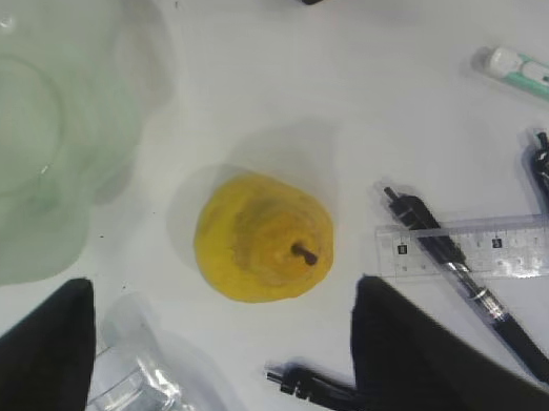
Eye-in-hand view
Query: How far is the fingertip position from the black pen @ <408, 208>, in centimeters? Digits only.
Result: 20.5
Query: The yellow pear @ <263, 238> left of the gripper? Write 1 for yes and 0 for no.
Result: 0
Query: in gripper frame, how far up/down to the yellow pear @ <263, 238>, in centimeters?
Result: down by 3.5
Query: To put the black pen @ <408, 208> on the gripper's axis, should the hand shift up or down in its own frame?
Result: down
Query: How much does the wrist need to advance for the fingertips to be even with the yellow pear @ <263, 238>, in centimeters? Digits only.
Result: 10.5
